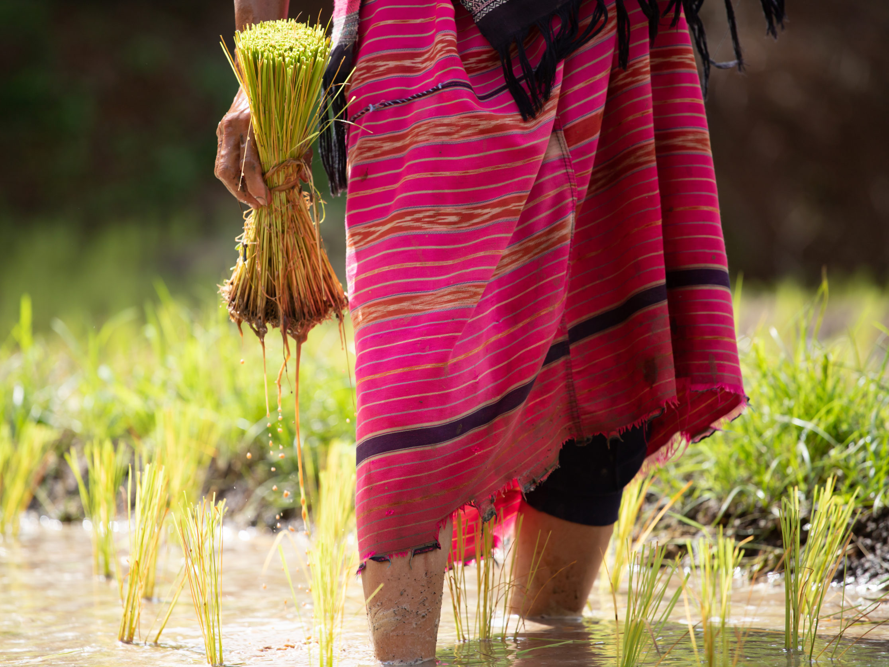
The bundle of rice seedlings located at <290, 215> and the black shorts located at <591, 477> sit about 0.58 m from each other.
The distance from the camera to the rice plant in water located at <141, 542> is 2.00 m.
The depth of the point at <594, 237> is 1.97 m.
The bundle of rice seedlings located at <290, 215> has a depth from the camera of 1.88 m.
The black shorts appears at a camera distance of 2.02 m.
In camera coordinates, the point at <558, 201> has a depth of 1.84 m.
